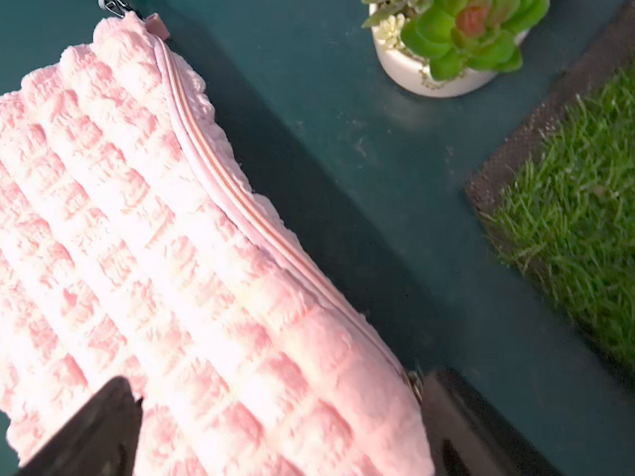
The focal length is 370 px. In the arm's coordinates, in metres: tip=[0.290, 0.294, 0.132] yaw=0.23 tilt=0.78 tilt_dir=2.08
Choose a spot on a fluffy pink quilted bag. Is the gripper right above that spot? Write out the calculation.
Fluffy pink quilted bag: at (129, 267)
Spot straight below the gripper: (308, 368)
Offset right in the image ≈ -0.087 m
Offset up in the image ≈ 0.039 m
Image right, in the arm's axes = (cos(yaw), sin(yaw)) = (cos(0.23), sin(0.23)) = (0.974, 0.228)
Image up, in the arm's axes = (-sin(yaw), cos(yaw)) = (-0.228, 0.974)
Move = offset right · image right + offset up · image up = -0.087 · (0.974, 0.228) + 0.039 · (-0.228, 0.974) = (-0.094, 0.018) m
Target = tip + move = (0.290, 0.294) + (-0.094, 0.018) = (0.196, 0.312) m
Distance to move = √((-0.094)² + 0.018²) = 0.096 m
Lined up (within 0.02 m)? 0.096 ≥ 0.02, so no
